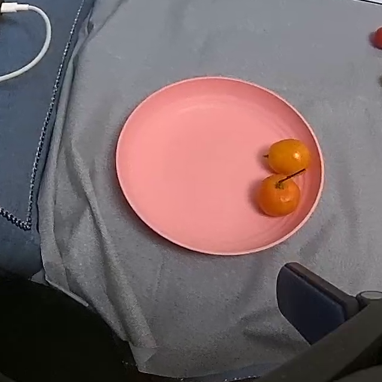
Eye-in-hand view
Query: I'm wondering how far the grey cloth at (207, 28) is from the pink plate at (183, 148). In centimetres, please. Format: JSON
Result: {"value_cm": 19.2}
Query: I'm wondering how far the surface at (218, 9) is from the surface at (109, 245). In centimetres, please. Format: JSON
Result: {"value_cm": 35.6}
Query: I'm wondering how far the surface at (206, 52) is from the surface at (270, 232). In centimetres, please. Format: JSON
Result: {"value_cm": 24.1}
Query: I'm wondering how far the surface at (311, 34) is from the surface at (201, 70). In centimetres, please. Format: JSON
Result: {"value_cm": 16.7}
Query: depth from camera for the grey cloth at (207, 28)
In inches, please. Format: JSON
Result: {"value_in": 21.2}
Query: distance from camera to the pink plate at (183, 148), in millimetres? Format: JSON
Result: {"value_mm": 440}
